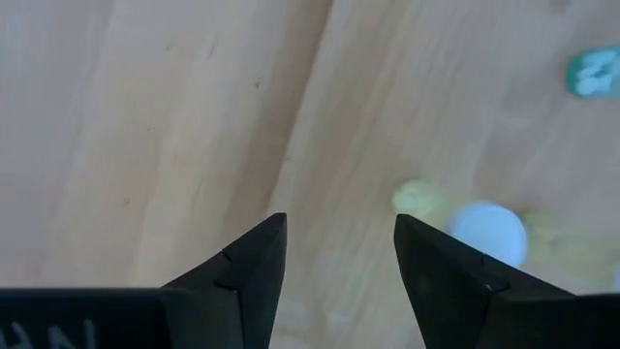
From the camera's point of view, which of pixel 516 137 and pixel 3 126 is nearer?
pixel 516 137

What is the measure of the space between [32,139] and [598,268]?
1.081ft

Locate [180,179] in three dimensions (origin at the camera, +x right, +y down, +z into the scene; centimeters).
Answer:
(-8.1, 0.2, 19.1)

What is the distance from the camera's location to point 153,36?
17.7cm

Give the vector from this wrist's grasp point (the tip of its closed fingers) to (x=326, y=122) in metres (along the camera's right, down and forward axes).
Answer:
(-0.003, -0.045, 0.040)

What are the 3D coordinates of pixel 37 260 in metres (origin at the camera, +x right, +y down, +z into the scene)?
(-0.171, 0.051, 0.192)

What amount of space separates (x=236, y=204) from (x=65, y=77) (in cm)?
12.1

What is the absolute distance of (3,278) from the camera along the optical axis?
19.2 centimetres

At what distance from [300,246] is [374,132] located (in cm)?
6.7

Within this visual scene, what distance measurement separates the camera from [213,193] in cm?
19.4

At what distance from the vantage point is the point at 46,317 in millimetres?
35

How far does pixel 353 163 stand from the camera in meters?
0.15

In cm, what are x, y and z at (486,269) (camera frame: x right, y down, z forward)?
(3.8, 2.0, 6.7)

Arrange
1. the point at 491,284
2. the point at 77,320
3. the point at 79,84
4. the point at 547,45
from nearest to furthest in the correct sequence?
the point at 77,320 → the point at 491,284 → the point at 547,45 → the point at 79,84

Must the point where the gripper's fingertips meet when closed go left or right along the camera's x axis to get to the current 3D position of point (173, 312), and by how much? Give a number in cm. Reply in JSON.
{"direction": "left", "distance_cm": 2.7}

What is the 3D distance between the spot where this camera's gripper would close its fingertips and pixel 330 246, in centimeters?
5.2

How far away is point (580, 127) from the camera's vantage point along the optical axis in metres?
0.16

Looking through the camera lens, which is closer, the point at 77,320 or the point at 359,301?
the point at 77,320

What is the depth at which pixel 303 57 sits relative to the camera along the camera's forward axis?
0.19m

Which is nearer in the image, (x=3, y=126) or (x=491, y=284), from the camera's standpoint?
(x=491, y=284)

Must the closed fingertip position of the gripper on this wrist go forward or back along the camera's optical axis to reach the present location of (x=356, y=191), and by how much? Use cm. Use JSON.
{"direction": "forward", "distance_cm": 4.6}

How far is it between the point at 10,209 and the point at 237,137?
143 mm

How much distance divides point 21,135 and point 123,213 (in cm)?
7.1

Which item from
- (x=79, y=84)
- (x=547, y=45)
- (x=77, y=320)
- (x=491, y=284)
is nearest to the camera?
(x=77, y=320)

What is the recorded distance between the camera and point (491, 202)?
0.530 feet

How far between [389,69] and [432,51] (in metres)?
0.02

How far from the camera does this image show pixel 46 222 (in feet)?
0.62
